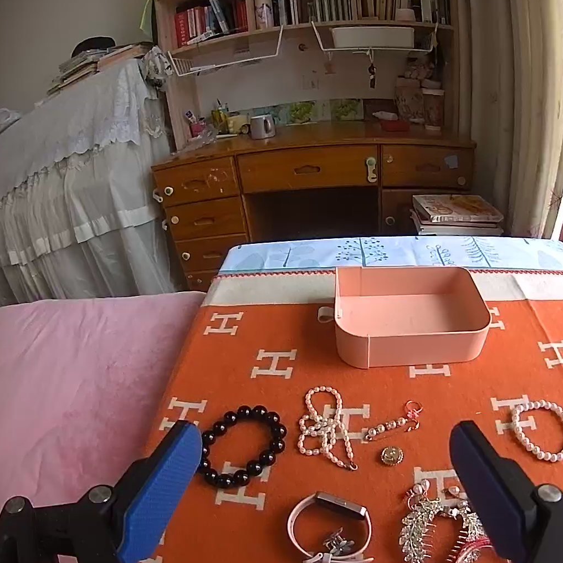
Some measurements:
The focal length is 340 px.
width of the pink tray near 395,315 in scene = 0.193 m.
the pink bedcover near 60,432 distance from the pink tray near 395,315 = 0.611 m.
